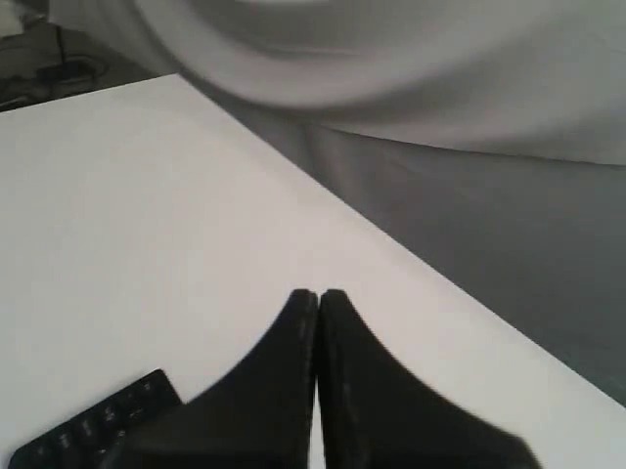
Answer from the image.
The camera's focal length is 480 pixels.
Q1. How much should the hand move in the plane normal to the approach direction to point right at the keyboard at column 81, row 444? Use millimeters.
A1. left: 197 millimeters; down: 257 millimeters

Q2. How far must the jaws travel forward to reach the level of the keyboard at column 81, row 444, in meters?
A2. 0.224 meters

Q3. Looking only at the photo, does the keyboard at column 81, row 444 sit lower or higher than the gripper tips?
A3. lower

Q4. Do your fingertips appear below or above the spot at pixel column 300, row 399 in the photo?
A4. above

